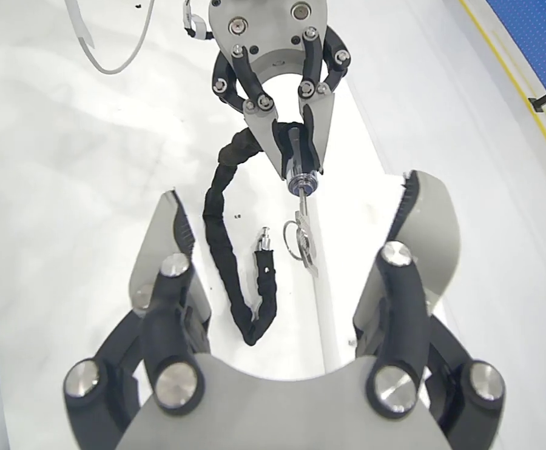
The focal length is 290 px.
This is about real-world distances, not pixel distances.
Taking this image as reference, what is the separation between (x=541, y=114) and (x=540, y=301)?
1814mm

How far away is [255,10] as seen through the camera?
16.0cm

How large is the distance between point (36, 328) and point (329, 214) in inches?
14.57

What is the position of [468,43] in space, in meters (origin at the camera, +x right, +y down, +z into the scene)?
(1.661, -1.532, 2.143)

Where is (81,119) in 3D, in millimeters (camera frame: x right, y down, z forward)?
(-265, -143, 394)

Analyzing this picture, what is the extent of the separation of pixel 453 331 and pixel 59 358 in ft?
4.576

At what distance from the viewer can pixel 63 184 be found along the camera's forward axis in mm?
369

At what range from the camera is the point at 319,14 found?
0.157 metres

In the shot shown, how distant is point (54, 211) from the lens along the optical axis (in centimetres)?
35.8

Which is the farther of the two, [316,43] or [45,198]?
[45,198]

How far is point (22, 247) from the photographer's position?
0.340 m

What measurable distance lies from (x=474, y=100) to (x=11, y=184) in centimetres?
246.7

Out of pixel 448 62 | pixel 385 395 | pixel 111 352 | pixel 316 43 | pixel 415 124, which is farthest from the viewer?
pixel 448 62

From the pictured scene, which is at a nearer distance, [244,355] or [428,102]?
[244,355]

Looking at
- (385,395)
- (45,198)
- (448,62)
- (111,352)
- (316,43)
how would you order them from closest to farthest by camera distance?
(385,395), (111,352), (316,43), (45,198), (448,62)

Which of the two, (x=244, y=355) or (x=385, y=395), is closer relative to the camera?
(x=385, y=395)

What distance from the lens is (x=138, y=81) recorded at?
43.4cm

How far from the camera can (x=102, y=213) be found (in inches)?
14.76

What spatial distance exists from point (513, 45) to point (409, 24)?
4.517 feet

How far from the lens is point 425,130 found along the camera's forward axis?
158.4cm

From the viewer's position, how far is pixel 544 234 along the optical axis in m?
1.660

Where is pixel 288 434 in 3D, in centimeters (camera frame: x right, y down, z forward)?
(0.3, 3.9, 5.7)

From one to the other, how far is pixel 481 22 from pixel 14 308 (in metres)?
3.720
